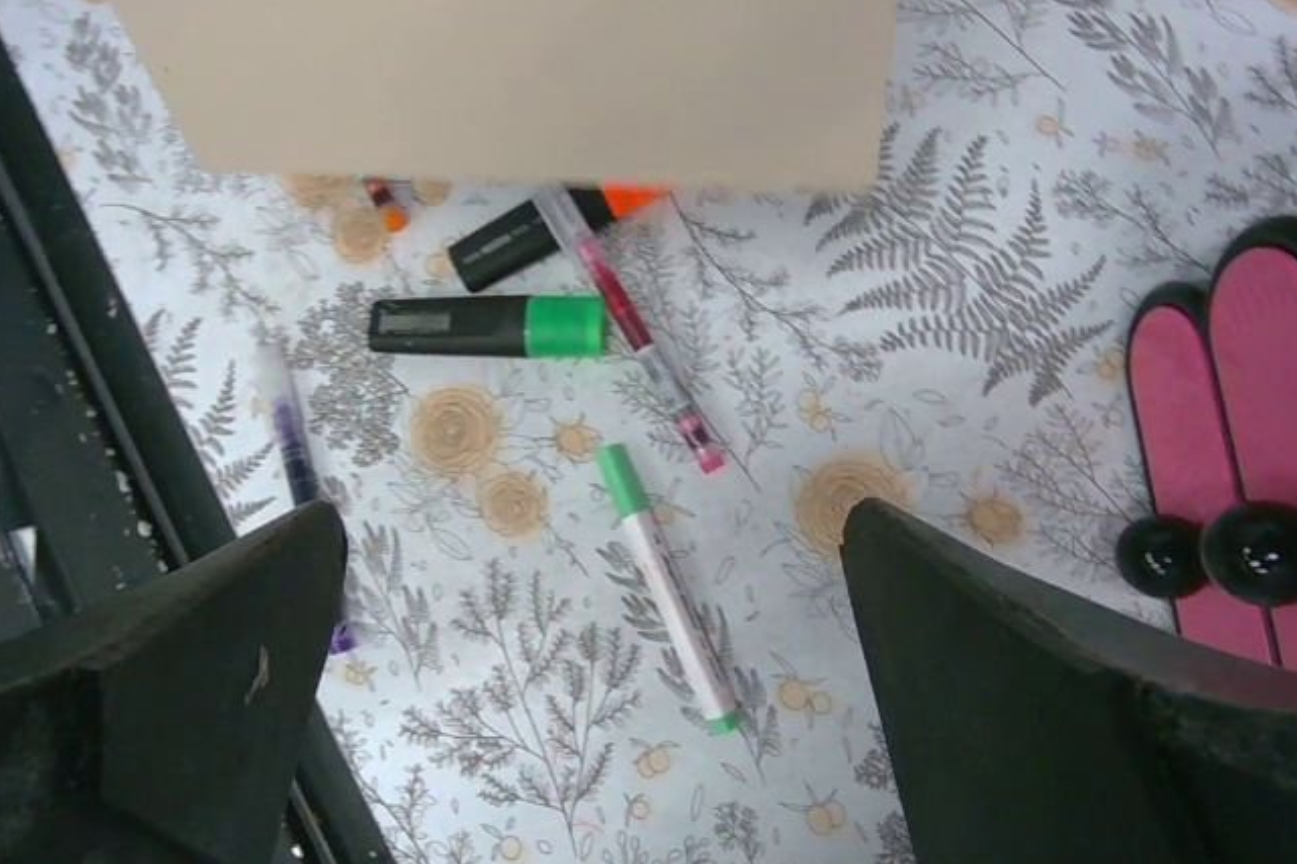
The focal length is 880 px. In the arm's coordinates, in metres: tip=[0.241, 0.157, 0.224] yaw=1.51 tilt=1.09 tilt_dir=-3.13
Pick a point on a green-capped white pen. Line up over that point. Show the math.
Green-capped white pen: at (662, 583)
Going straight down, the gripper lands at: (669, 562)
Error right in the image ≈ -0.004 m
Error up in the image ≈ -0.008 m
Image right, in the arm's axes = (cos(yaw), sin(yaw)) = (cos(1.51), sin(1.51)) = (0.061, 0.998)
Image up, in the arm's axes = (-sin(yaw), cos(yaw)) = (-0.998, 0.061)
Move = error right · image right + error up · image up = -0.004 · (0.061, 0.998) + (-0.008) · (-0.998, 0.061) = (0.008, -0.004) m
Target = tip + move = (0.241, 0.157) + (0.008, -0.004) = (0.249, 0.153) m
Distance to move = √(0.008² + (-0.004)²) = 0.009 m
Lined up to begin with (within 0.02 m)? 0.009 < 0.02, so yes
